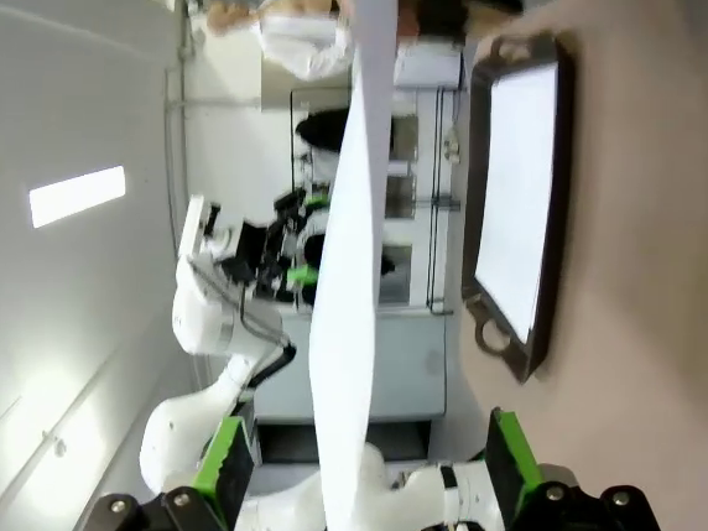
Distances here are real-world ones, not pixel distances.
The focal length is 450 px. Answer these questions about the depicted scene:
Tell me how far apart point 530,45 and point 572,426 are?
0.422m

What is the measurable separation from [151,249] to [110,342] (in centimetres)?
102.9

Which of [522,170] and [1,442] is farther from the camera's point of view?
[1,442]

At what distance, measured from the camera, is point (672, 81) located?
242mm

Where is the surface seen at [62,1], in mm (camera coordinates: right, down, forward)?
(-1761, -1615, 1940)

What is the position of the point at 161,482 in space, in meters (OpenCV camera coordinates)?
(-0.340, 0.375, 0.668)

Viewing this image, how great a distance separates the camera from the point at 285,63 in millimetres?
1893

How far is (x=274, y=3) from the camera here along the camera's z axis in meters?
1.784

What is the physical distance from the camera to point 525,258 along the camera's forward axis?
20.76 inches

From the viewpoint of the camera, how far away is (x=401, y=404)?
5009mm

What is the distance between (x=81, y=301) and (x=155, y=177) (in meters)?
1.556

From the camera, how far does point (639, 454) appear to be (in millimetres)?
286

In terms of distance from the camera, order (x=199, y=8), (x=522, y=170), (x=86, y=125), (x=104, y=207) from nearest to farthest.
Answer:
(x=522, y=170) → (x=86, y=125) → (x=104, y=207) → (x=199, y=8)

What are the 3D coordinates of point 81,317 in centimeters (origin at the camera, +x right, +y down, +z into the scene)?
(-173.3, 31.0, 245.7)

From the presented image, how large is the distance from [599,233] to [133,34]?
12.184 ft

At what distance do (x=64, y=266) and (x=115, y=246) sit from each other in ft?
2.201

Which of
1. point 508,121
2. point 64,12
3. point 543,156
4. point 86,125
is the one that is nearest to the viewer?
point 543,156

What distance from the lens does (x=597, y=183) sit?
0.366 metres

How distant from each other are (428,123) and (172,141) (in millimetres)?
2487

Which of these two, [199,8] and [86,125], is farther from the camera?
[199,8]

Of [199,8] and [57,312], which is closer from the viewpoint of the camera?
[57,312]

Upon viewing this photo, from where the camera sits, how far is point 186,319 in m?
0.623

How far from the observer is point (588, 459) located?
0.365 metres
